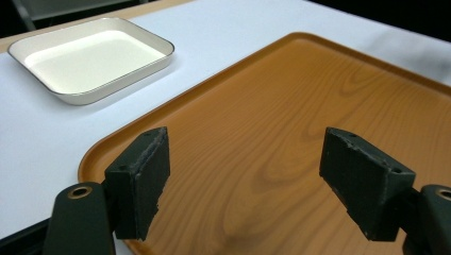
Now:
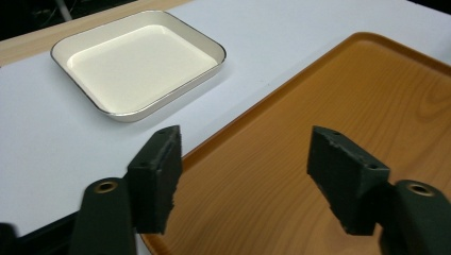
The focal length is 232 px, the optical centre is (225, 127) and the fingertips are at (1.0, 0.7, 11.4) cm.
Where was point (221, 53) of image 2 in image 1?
[170, 48]
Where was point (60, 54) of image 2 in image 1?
[17, 52]
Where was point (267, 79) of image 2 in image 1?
[212, 69]
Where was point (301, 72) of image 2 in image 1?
[241, 61]
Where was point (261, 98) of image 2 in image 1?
[201, 81]
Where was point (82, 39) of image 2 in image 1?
[40, 41]
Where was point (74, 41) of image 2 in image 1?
[33, 42]
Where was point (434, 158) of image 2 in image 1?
[351, 122]
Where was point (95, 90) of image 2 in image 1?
[49, 79]
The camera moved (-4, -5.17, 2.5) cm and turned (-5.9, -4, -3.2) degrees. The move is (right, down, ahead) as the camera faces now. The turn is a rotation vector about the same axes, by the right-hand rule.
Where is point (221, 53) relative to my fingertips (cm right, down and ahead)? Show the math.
Match in image 1: (170, 48)
Lens distortion: small
Corrected for the turn = (170, 48) rotated by (5.9, 4, 3.2) degrees = (190, 19)
Parallax in y = 19 - 53 = -34 px
Pixels from centre = 19 - 127 = -108 px
Depth = (focal length × move down - pixels from centre × move ahead) / parallax = (232 × (-5.17) - (-108) × 2.5) / (-34) = (-1199.44 - (-270)) / (-34) = -929.44 / (-34) = 27.3 cm
Right of the camera = (x - centre x) × depth / focal length = (221 - 225) × 27.3 / 232 = -0.5 cm
Down from the camera = (y - centre y) × depth / focal length = (53 - 127) × 27.3 / 232 = -8.7 cm
Offset = (right, down, depth) - fingertips = (-0.5, -8.7, 27.3) - (1.0, 0.7, 11.4) = (-1.5, -9.4, 15.9) cm
Between the fingers? no
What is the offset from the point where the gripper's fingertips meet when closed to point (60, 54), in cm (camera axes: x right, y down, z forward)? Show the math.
Match in image 1: (17, 52)
Lens distortion: small
Corrected for the turn = (17, 52) rotated by (5.9, 4, 3.2) degrees = (42, 19)
Parallax in y = 19 - 54 = -35 px
Pixels from centre = 19 - 127 = -108 px
Depth = (focal length × move down - pixels from centre × move ahead) / parallax = (232 × (-5.17) - (-108) × 2.5) / (-35) = (-1199.44 - (-270)) / (-35) = -929.44 / (-35) = 26.6 cm
Right of the camera ≈ -19.2 cm
Down from the camera ≈ -8.5 cm
Offset = (right, down, depth) - fingertips = (-19.2, -8.5, 26.6) - (1.0, 0.7, 11.4) = (-20.2, -9.2, 15.2) cm
Between the fingers? no
